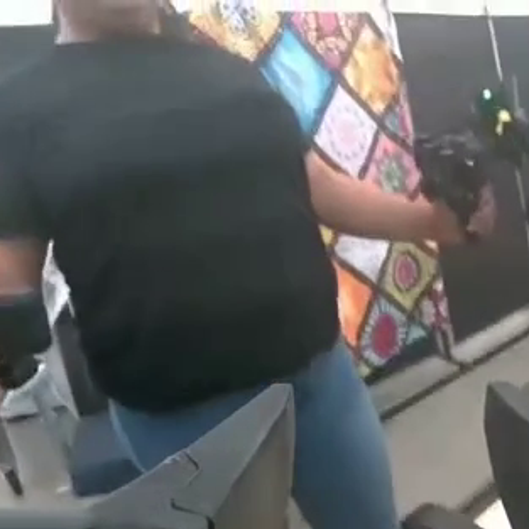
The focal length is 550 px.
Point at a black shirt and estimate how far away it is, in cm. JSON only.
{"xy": [132, 149], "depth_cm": 63.0}
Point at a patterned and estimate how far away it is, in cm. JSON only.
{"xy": [325, 53], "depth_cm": 225.6}
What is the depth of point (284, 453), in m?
0.091
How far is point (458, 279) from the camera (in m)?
2.910
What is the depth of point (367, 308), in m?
2.507
